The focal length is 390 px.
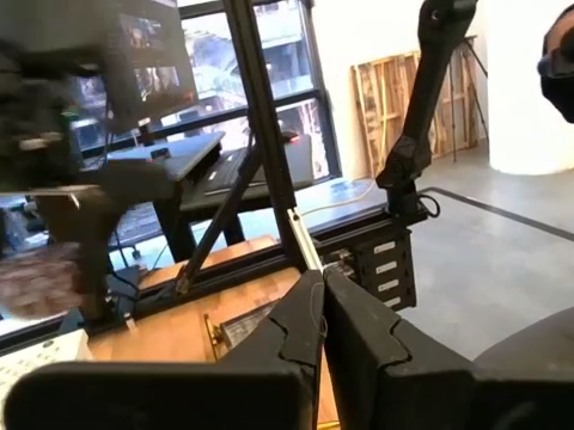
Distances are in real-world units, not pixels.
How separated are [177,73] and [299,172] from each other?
24.76 inches

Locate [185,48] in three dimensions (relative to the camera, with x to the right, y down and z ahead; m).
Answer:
(-0.377, -0.621, 1.437)

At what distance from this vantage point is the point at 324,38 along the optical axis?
3.30m

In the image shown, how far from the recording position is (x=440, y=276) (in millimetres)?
2057

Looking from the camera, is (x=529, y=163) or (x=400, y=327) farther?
(x=529, y=163)

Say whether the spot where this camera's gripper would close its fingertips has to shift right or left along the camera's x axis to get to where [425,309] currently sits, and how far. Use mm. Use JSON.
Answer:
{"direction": "right", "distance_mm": 646}

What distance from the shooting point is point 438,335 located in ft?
5.43

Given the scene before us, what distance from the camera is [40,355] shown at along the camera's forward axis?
0.35 meters

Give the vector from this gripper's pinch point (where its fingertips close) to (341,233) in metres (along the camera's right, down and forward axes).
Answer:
(0.101, 0.018, 0.680)

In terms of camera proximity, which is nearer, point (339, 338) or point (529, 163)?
point (339, 338)

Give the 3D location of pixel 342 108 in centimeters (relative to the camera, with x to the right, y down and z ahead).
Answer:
(49.8, -96.1, 349.1)

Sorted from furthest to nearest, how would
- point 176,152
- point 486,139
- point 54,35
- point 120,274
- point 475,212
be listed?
point 486,139, point 475,212, point 176,152, point 120,274, point 54,35

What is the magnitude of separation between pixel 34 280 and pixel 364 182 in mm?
3418

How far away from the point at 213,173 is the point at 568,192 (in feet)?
8.44

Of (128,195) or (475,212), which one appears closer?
(128,195)

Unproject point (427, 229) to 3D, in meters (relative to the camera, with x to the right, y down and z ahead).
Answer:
(0.935, 0.100, 2.583)

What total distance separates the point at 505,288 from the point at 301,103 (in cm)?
230.5

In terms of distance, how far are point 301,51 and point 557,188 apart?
89.25 inches

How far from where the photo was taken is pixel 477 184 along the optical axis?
3.09 m

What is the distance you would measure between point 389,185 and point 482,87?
3.43 metres

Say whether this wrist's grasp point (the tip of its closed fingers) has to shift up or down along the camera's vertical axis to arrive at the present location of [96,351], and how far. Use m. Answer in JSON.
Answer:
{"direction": "down", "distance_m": 0.198}

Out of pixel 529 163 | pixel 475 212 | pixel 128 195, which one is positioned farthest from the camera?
pixel 529 163

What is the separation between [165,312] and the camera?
26.62 inches

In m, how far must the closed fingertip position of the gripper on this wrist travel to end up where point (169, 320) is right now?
0.60

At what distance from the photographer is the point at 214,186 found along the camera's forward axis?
107.1cm

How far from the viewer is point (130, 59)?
100.0 cm

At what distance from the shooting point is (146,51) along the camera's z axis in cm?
109.7
